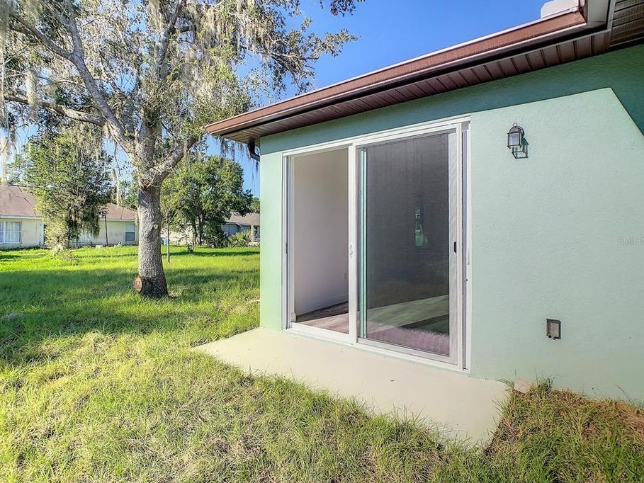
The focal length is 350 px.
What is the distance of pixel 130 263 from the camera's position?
40.0 feet

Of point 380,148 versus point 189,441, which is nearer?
point 189,441

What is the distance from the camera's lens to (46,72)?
259 inches

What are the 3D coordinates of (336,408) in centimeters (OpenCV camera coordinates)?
(10, 122, 253)

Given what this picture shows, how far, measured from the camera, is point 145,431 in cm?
229

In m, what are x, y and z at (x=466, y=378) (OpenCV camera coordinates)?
(1.30, 1.23, 3.14)

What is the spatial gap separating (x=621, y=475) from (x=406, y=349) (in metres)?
1.92

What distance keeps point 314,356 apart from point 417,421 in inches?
60.3

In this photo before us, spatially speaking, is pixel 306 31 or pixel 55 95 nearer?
pixel 55 95

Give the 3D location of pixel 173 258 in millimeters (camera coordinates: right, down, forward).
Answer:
(-6190, 724, 14509)

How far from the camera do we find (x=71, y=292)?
23.0 ft

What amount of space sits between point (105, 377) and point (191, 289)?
14.9 feet

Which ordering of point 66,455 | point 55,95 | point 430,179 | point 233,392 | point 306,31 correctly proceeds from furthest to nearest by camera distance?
point 306,31
point 55,95
point 430,179
point 233,392
point 66,455

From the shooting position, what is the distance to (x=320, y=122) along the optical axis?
4200 mm

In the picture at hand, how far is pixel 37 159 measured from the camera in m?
9.68

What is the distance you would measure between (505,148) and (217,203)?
63.0 feet

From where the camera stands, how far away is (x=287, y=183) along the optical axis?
4.67m

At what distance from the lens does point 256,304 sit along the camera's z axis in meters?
6.29

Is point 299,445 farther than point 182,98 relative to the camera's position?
No

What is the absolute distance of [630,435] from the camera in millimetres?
2154

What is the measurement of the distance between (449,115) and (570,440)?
8.67 ft

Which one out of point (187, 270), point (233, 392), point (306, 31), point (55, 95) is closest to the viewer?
point (233, 392)

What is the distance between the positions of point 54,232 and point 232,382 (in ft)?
43.9
